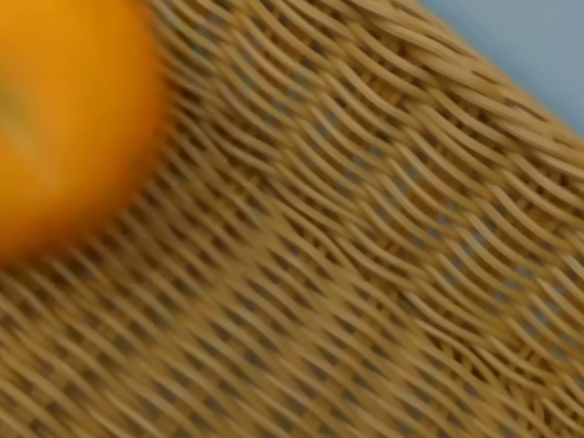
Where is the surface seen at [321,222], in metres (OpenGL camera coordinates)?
(0.008, -0.001, -0.258)

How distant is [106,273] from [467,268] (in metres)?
0.096

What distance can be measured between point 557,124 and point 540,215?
2.4 cm

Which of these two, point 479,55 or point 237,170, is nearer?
point 479,55

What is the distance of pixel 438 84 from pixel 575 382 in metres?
0.094

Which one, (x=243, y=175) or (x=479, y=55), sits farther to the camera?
(x=243, y=175)

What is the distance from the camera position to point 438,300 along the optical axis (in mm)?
253

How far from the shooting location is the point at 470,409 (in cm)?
25.5

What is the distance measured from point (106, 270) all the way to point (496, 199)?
0.336 feet

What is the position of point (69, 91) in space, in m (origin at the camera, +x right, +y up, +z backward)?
(-0.044, 0.025, -0.189)

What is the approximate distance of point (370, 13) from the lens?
21.6 centimetres

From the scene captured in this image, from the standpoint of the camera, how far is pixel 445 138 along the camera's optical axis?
22.6 centimetres

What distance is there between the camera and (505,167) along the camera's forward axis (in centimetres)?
22.3

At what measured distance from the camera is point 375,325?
0.845 feet

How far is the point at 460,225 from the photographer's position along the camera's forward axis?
9.43 inches

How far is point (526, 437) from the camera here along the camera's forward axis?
25.3 cm

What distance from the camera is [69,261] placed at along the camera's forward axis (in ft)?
0.790

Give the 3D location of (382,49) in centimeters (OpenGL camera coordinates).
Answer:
(2.2, 4.1, -22.3)

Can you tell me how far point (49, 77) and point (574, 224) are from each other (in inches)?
4.91

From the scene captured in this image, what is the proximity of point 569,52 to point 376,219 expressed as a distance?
0.214 ft
